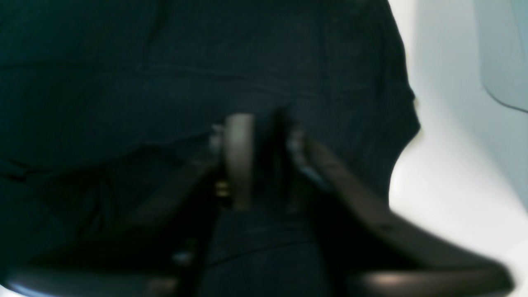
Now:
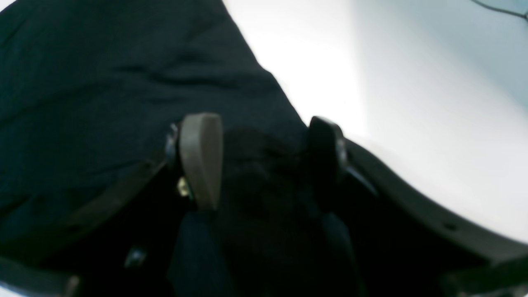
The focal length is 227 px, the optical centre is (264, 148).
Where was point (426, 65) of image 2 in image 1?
[452, 142]
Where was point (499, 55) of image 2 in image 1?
[502, 147]
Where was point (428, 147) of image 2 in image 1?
[441, 194]
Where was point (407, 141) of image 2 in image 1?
[428, 188]
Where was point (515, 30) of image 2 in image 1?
[518, 132]
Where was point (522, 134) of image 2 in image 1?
[501, 201]
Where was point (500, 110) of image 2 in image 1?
[491, 182]
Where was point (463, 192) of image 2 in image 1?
[455, 227]
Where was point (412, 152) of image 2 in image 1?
[430, 195]
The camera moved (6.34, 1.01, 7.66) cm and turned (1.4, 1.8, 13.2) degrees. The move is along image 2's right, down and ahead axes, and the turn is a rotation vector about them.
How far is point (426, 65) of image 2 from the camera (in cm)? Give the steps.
Same point in image 1: (452, 142)
Lens distortion: small
Corrected for the turn = (452, 142) rotated by (-1.4, -1.8, -13.2) degrees = (434, 107)
Shift in y = 107 − 65 = 42 px
Pixels from centre = 107 − 148 = -41 px
Depth = (focal length × move down − pixels from centre × move ahead) / shift = (227 × 1.01 − (-41) × 7.66) / 42 = (229.27 − (-314.06)) / 42 = 543.33 / 42 = 12.9 cm
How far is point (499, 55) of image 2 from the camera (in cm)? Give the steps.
Same point in image 1: (502, 147)
Lens distortion: too large to triangulate
Estimated depth ≈ 13.1 cm
